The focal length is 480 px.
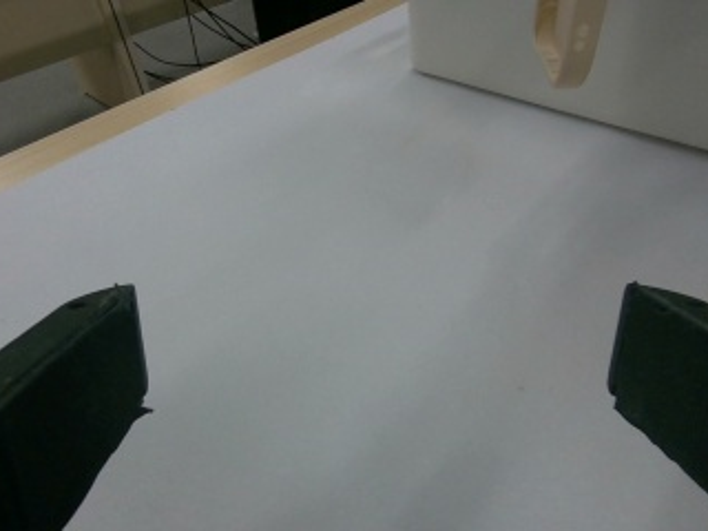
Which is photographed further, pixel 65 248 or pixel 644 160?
pixel 644 160

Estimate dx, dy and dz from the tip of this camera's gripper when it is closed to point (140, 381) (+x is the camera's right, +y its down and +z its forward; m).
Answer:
(-0.044, 0.013, -0.029)

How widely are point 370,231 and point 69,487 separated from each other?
237 mm

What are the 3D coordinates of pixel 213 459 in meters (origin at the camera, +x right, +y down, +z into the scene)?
(-0.058, 0.080, 0.197)

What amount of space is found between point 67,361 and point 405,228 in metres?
0.240

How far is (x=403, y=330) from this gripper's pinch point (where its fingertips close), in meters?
0.129

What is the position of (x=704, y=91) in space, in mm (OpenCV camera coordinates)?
(217, -108, 303)

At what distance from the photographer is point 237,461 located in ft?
0.641

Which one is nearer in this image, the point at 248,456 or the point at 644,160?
the point at 248,456

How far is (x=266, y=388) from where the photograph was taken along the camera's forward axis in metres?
0.219

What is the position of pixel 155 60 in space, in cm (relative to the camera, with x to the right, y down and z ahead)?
(-86.9, -89.8, 206.9)

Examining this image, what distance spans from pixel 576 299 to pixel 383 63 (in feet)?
1.026

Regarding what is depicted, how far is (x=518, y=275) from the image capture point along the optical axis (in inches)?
10.34

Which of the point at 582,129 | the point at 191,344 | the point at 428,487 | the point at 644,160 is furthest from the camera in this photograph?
the point at 582,129

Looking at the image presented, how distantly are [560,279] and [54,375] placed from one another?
0.246 metres

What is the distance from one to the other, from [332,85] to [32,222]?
0.267 meters

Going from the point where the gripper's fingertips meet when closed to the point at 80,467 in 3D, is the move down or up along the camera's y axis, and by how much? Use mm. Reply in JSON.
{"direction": "down", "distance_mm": 22}

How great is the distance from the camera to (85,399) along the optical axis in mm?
71

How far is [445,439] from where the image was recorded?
200mm

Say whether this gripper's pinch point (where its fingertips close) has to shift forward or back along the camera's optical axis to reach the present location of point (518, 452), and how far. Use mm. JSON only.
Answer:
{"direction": "forward", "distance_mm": 81}

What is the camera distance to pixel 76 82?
6.750 ft

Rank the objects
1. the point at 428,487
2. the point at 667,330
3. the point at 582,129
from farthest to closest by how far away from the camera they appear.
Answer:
the point at 582,129
the point at 428,487
the point at 667,330

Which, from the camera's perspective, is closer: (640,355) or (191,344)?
(640,355)

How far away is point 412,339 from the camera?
0.236m

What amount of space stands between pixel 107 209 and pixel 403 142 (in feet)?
0.705

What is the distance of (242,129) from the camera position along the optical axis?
0.386m

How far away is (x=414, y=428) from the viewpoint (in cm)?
20.3
